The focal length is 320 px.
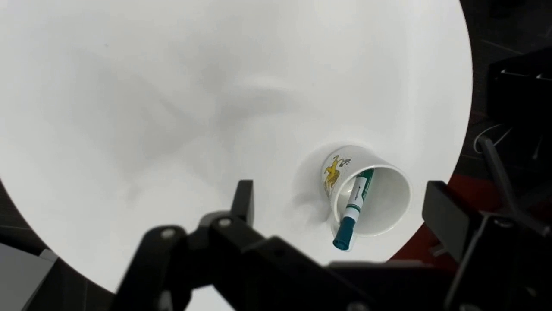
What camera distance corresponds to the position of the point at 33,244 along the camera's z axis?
1.154 m

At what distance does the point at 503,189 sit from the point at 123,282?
5.360 feet

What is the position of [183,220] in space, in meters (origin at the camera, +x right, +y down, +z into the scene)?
(-0.126, 0.086, 0.430)

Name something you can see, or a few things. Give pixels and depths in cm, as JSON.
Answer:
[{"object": "pen", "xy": [355, 207], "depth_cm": 36.6}, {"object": "small white cup", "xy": [390, 199], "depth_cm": 39.3}]

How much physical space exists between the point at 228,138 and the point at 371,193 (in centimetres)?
20.2

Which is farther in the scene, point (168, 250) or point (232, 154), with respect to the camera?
point (232, 154)

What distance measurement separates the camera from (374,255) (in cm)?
50.6

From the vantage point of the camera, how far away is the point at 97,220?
412mm

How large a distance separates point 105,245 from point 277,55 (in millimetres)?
337

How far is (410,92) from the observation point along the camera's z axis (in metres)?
0.415

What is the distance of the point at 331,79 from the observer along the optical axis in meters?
0.392

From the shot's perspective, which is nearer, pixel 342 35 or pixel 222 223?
pixel 222 223

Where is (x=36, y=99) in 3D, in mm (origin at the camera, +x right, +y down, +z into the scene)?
(-265, -63, 350)

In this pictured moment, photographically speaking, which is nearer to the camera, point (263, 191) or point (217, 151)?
point (217, 151)

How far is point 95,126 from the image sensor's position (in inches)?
14.56

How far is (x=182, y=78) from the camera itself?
36.5 cm

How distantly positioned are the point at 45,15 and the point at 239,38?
196 mm

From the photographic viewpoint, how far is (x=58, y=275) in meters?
1.238
